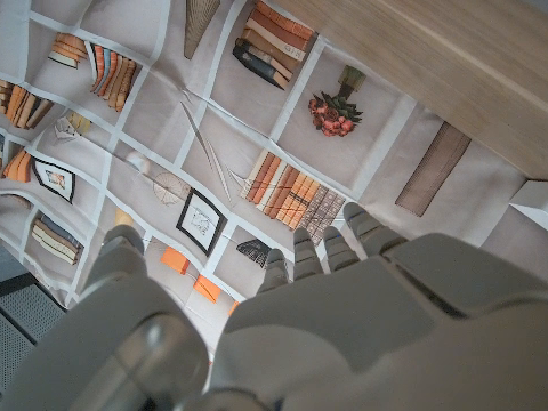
Prompt: What distance separates point (450,138) from the camera?
Response: 0.454 metres.

Prompt: Can you tell how far point (31,320) is from the camera?
Response: 1.205 metres.

Prompt: How far is the printed bookshelf backdrop at (134,126) from where the picture was taken?
Response: 0.556 metres.

Prompt: Point (506,130): more than 0.8 metres from the lens or not?
Response: No.

